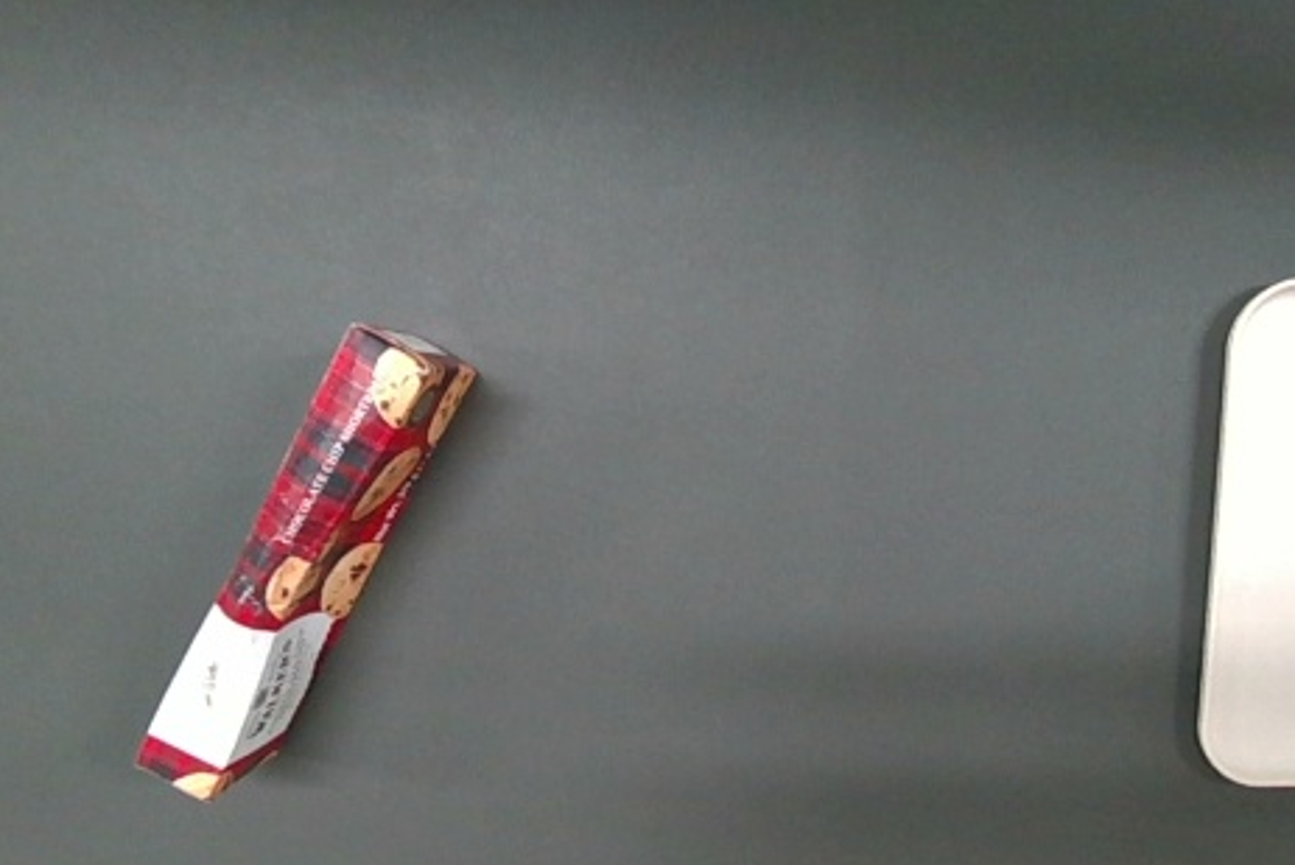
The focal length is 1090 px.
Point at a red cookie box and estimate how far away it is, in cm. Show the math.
Location: (392, 393)
Edge pixels: (183, 787), (419, 339)
Apparent size = sqrt((419 - 183)^2 + (787 - 339)^2) = 506 px
Real size: about 22.5 cm
Distance from the camera = focal length * real size / apparent size = 1090 * 22.5 / 506 = 48.5 cm
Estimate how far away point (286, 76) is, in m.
0.495
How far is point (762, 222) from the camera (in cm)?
51.3
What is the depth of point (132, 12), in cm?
48.8
